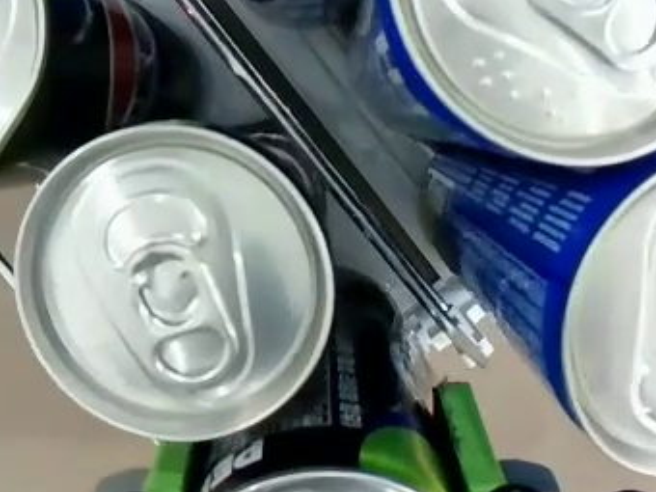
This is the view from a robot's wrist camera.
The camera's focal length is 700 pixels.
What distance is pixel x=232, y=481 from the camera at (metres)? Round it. 0.10 m
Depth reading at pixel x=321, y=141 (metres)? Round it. 0.22 m
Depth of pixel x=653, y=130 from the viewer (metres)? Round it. 0.09 m
